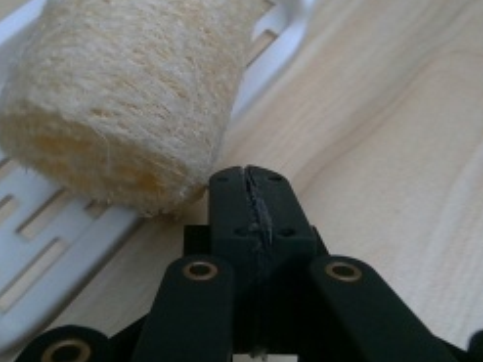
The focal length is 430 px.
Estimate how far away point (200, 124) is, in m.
0.10
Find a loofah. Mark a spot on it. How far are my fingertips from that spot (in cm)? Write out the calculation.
Where the fingertips would meet: at (243, 204), depth ≈ 11.4 cm
Loofah: at (135, 67), depth ≈ 8.7 cm
Ahead = object depth − fingertip depth = 8.7 − 11.4 = -2.7 cm
Right of the fingertips ≈ -2.4 cm
Down from the fingertips ≈ -3.0 cm
Straight-line distance = √(ahead² + right² + down²) = √((-2.7)² + (-2.4)² + (-3.0)²) = 4.7 cm
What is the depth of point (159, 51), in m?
0.09
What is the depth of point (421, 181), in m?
0.13
